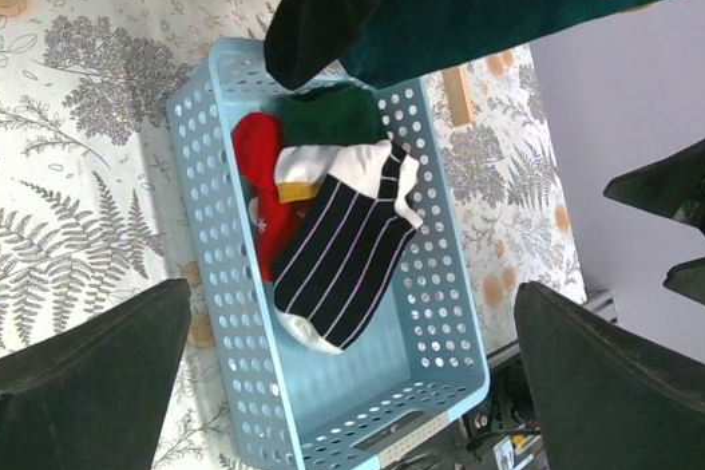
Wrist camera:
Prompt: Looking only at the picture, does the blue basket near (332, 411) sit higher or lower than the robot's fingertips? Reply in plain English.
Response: In the picture, the blue basket near (332, 411) appears lower than the robot's fingertips.

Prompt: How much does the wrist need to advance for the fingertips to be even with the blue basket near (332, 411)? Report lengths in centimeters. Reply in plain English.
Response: Projected onto the approach axis, the distance from the fingertips to the blue basket near (332, 411) comes to 9.5 centimeters.

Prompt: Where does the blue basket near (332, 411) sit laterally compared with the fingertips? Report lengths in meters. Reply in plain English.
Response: Taken left-right from the claw, the blue basket near (332, 411) is located 0.021 meters left.

